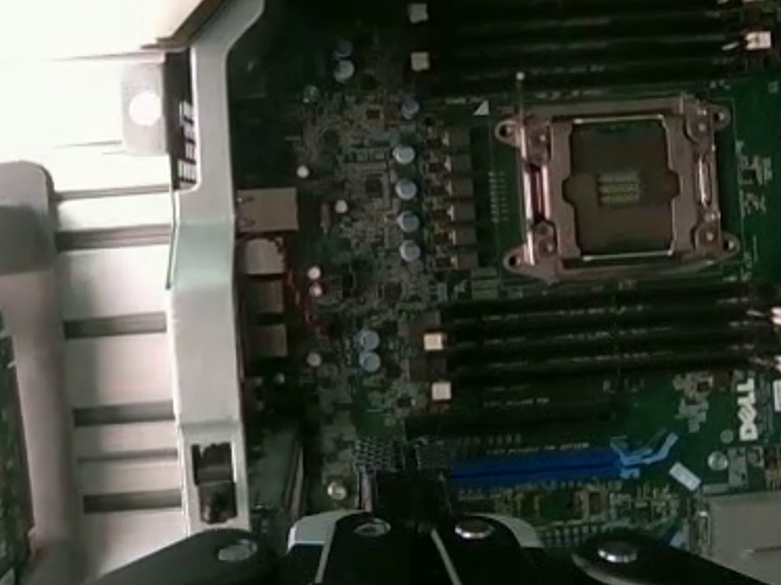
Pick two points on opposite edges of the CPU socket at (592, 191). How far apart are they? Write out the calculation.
Actual size ≈ 8.3 cm
Edges: (523, 197), (715, 181)
Apparent size = √((715 - 523)² + (197 - 181)²) = 193 px
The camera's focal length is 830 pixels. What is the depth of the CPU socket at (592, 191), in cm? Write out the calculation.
Distance = focal length · actual size / apparent size = 830 · 8.3 / 193 = 35.7 cm
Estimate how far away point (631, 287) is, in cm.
35.2
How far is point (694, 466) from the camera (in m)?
0.353
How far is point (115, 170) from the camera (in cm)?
37.1
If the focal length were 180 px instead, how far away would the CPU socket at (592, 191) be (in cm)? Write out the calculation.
Distance = focal length · actual size / apparent size = 180 · 8.3 / 193 = 7.7 cm
